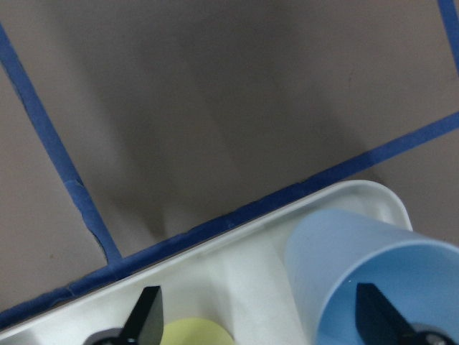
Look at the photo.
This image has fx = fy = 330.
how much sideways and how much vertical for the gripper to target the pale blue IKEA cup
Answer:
1.5 inches to the right, then 0.9 inches up.
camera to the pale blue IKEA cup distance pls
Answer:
Approximately 6.2 inches.
